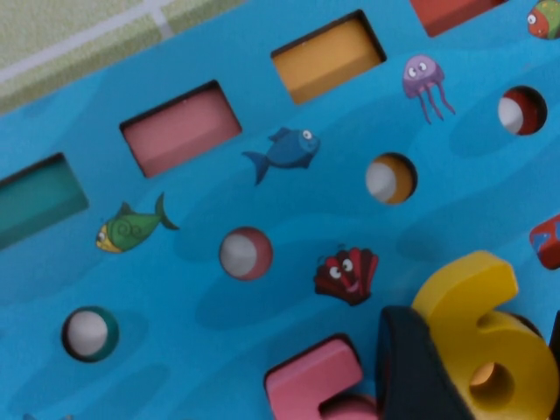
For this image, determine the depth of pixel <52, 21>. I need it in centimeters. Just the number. 14
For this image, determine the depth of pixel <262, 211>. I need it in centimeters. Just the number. 13
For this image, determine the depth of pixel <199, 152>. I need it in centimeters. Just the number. 13
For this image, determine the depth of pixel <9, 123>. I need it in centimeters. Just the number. 13
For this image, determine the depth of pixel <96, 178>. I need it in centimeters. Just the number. 13
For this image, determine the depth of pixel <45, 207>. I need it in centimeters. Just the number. 13
